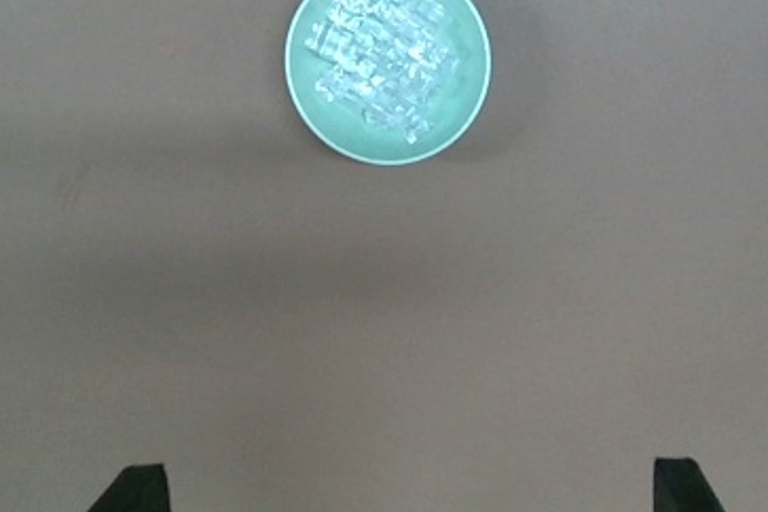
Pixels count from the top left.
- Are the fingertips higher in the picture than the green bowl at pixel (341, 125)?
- No.
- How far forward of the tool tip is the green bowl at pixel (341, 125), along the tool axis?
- 40.9 centimeters.
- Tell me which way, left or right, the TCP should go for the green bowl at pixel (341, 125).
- Left.
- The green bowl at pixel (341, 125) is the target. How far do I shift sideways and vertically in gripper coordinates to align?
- 7.1 centimeters left, 4.8 centimeters up.
